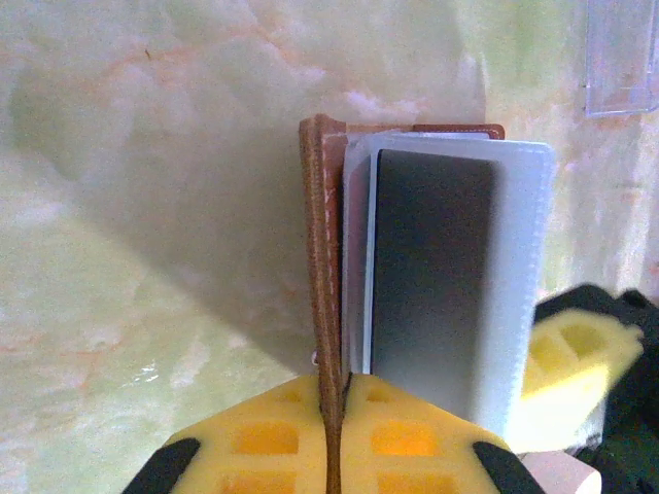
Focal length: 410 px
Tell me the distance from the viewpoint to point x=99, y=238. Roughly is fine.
about 9 cm
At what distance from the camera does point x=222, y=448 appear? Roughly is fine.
about 6 cm
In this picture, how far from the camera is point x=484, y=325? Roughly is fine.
about 9 cm
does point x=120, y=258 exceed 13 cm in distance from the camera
no
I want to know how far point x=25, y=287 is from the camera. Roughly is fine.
about 8 cm
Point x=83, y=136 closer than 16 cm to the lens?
yes
